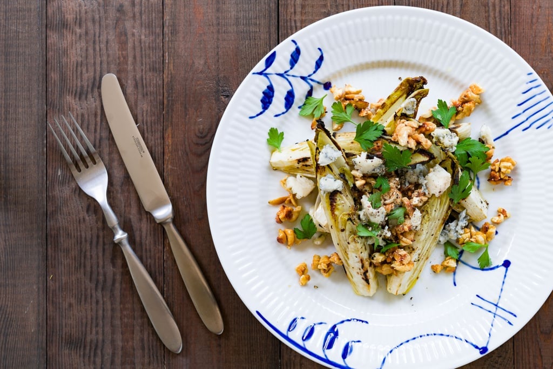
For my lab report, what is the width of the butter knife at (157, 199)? roughly 19 millimeters
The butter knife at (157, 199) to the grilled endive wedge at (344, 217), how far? Just about 141 millimeters.
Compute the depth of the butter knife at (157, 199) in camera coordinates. Its depth is about 463 millimeters.
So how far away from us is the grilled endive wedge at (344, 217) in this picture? I'd estimate 428 millimeters.
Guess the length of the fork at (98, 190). I make the fork at (98, 190) about 200 millimeters.
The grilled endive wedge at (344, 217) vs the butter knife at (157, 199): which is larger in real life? Larger one: the butter knife.
